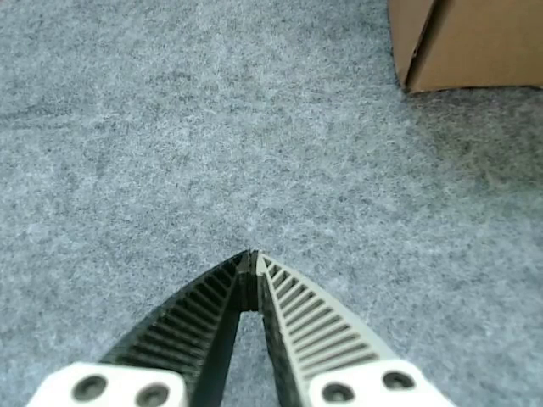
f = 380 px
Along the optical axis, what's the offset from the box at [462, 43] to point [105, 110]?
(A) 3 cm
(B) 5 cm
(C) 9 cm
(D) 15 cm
(B) 5 cm
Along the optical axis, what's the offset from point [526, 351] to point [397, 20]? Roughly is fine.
2 cm
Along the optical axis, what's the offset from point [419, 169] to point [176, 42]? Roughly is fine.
3 cm
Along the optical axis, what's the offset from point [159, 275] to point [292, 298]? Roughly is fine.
-4 cm
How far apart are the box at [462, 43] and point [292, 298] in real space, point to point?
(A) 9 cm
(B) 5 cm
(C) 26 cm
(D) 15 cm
(A) 9 cm
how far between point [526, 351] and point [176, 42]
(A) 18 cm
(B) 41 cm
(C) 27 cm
(A) 18 cm
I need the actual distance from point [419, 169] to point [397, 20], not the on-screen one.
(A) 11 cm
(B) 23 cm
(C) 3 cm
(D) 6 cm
(D) 6 cm
